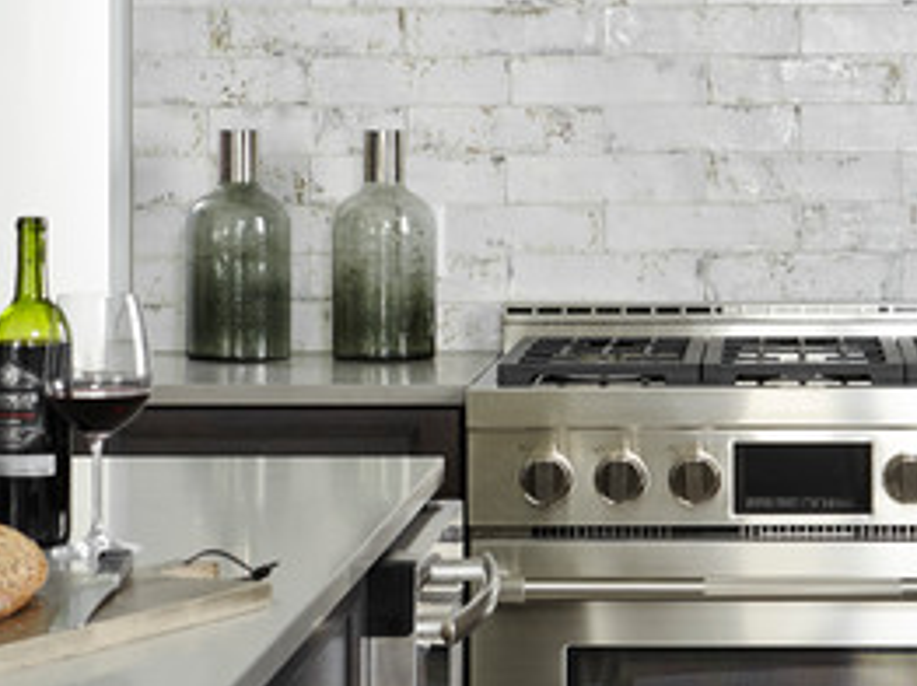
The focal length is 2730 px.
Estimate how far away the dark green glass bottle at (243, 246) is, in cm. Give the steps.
Endpoints: (239, 129), (239, 366)
True size ≈ 36.1 cm
Size in pixels = 366 − 129 = 237 px
Depth = focal length × true size ÷ size in pixels = 2730 × 36.1 ÷ 237 = 415.8 cm
